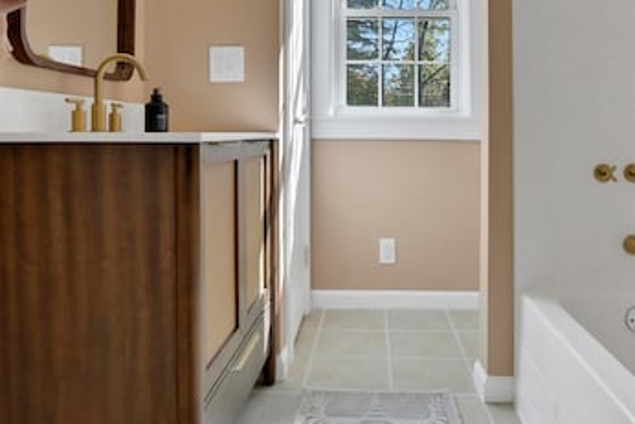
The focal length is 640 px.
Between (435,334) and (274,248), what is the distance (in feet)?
3.28

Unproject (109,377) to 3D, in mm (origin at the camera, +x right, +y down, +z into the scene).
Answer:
(-432, 343, 1443)

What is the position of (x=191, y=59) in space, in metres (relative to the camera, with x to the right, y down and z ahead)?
(-0.46, -0.57, 2.38)

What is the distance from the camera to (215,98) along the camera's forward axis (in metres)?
2.37

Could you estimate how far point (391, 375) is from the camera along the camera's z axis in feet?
8.04

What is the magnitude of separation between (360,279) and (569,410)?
188cm

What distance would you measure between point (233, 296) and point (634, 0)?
1519 millimetres

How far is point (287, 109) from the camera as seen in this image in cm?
251

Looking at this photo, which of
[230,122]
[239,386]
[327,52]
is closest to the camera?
[239,386]

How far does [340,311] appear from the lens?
3339 mm

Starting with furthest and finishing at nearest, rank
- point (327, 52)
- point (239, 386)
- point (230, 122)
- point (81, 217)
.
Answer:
point (327, 52)
point (230, 122)
point (239, 386)
point (81, 217)

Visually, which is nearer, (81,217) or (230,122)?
(81,217)

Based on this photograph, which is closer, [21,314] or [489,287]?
[21,314]

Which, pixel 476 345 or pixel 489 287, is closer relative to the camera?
pixel 489 287

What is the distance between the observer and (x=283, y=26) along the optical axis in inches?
94.2

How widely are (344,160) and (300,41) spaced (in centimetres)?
69

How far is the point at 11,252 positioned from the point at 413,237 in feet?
7.23

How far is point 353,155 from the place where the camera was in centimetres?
330

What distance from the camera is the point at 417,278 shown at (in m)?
3.34

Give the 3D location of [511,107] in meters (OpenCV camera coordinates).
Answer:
(0.62, -0.34, 1.98)

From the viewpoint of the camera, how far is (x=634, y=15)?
1.88 meters

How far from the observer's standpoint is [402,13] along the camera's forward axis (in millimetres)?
3300

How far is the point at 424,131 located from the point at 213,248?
6.19 feet
